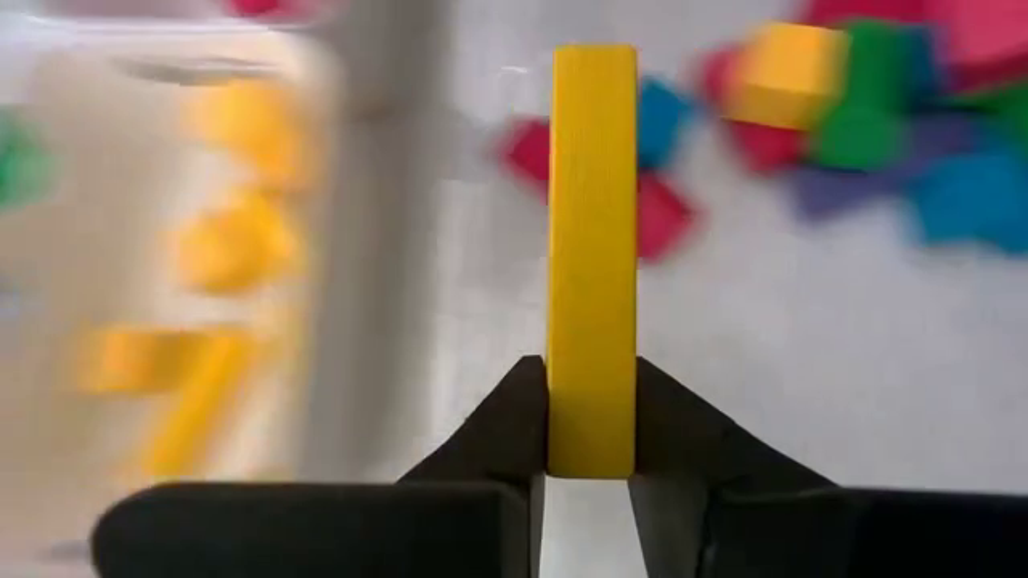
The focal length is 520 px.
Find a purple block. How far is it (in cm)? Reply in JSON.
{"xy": [832, 191], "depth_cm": 22.3}
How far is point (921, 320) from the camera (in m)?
0.225
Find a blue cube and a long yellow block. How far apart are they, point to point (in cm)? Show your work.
Blue cube: pixel (665, 106), depth ≈ 22.2 cm
Long yellow block: pixel (590, 350), depth ≈ 8.4 cm
Offset across the image ≈ 10.3 cm
Depth offset = 22.2 - 8.4 = 13.8 cm
Total distance = sqrt(offset across the image^2 + depth offset^2) = sqrt(10.3^2 + 13.8^2) = 17.2 cm
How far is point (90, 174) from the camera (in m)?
0.239
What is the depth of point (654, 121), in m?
0.222
